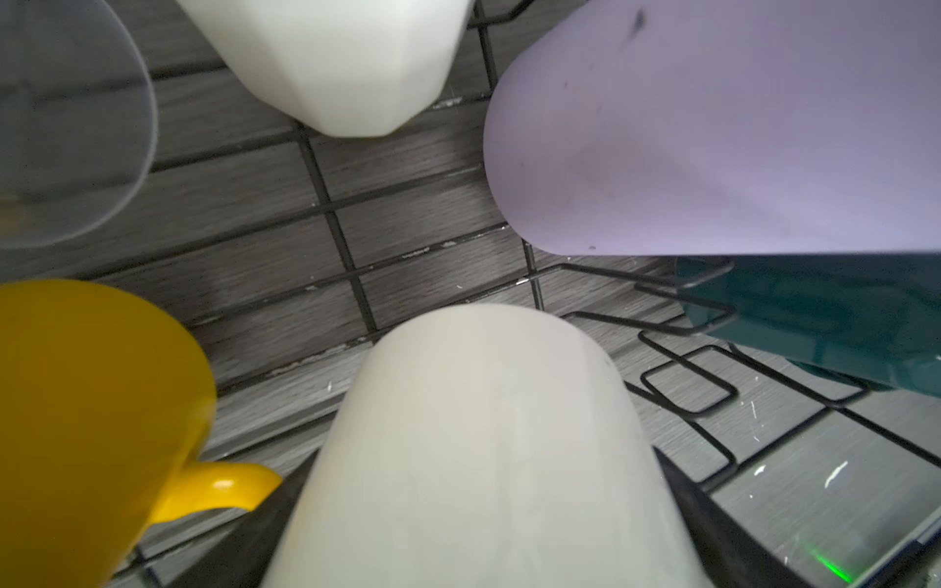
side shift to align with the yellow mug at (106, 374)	left: 3.7 inches
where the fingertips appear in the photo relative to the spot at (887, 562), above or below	above
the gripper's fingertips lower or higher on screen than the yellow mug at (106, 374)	lower
